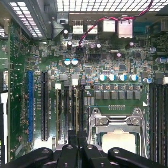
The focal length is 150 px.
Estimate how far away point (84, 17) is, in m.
0.176
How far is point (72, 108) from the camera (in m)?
0.198
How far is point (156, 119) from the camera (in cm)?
19.8
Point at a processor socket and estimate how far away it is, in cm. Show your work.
Pixel: (118, 143)
Opposite edges: (89, 132), (145, 132)
Span in pixels = 145 - 89 = 56 px
Physical span ~ 7.7 cm
Depth = focal length * physical span / span in pixels = 150 * 7.7 / 56 = 20.6 cm
